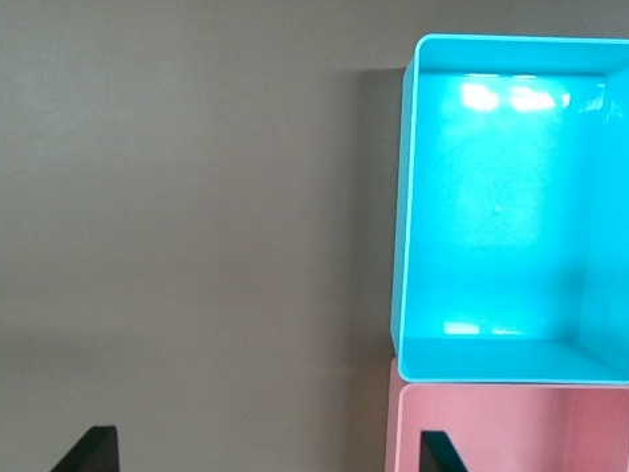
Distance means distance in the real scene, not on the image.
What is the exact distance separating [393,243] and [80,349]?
380 mm

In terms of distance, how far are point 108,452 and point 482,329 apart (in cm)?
52.1

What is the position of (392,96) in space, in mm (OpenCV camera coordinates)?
(82, -149, 553)

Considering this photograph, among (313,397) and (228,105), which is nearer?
(228,105)

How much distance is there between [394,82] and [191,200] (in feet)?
0.83

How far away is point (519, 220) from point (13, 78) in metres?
0.57

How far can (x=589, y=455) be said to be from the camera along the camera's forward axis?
0.57 metres

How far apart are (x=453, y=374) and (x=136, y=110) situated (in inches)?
16.78

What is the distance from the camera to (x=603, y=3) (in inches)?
21.43

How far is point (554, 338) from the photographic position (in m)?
0.60

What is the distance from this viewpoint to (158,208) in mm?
564

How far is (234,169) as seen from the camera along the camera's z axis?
56.0 centimetres

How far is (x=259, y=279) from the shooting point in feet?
1.90

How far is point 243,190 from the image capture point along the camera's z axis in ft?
1.85

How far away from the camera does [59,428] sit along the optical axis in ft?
1.96

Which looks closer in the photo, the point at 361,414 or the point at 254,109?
the point at 254,109

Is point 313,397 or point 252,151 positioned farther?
point 313,397

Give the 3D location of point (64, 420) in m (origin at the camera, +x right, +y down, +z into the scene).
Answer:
(-0.298, 0.220, 0.595)

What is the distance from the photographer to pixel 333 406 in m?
0.60

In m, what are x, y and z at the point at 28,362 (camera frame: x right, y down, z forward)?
(-0.333, 0.148, 0.584)

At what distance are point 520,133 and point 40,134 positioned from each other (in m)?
0.52
